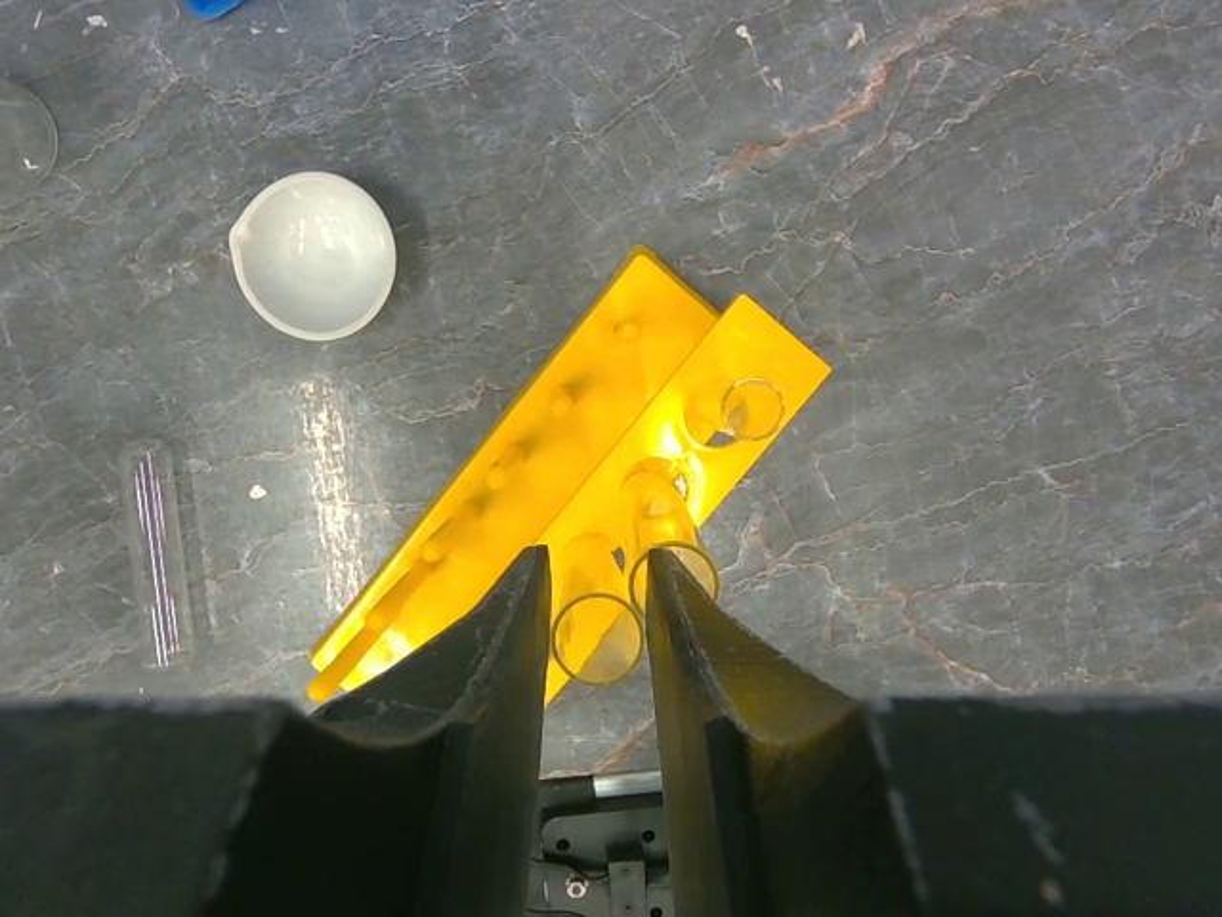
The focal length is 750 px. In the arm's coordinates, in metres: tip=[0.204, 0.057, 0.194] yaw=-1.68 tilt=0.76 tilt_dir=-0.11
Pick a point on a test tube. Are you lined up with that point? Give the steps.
Test tube: pixel (146, 463)
Going straight down, the gripper lands at: (600, 492)
Gap right in the image: about -0.199 m
Gap up in the image: about 0.002 m
Image right, in the arm's axes = (cos(yaw), sin(yaw)) = (cos(-1.68), sin(-1.68)) = (-0.109, -0.994)
Image up, in the arm's axes = (-sin(yaw), cos(yaw)) = (0.994, -0.109)
Move = gap right * image right + gap up * image up = -0.199 * (-0.109, -0.994) + 0.002 * (0.994, -0.109) = (0.024, 0.198) m
Target = tip + move = (0.204, 0.057) + (0.024, 0.198) = (0.228, 0.255) m
Distance to move = sqrt(0.024^2 + 0.198^2) = 0.199 m
Lined up (within 0.02 m)? 0.199 >= 0.02, so no
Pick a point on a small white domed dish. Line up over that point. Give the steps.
Small white domed dish: pixel (312, 243)
Going straight down, the gripper lands at: (600, 492)
Gap right in the image: about -0.118 m
Gap up in the image: about 0.093 m
Image right, in the arm's axes = (cos(yaw), sin(yaw)) = (cos(-1.68), sin(-1.68)) = (-0.109, -0.994)
Image up, in the arm's axes = (-sin(yaw), cos(yaw)) = (0.994, -0.109)
Move = gap right * image right + gap up * image up = -0.118 * (-0.109, -0.994) + 0.093 * (0.994, -0.109) = (0.105, 0.107) m
Target = tip + move = (0.204, 0.057) + (0.105, 0.107) = (0.309, 0.164) m
Distance to move = sqrt(0.105^2 + 0.107^2) = 0.150 m
Lined up before the move (within 0.02 m)? 0.150 >= 0.02, so no
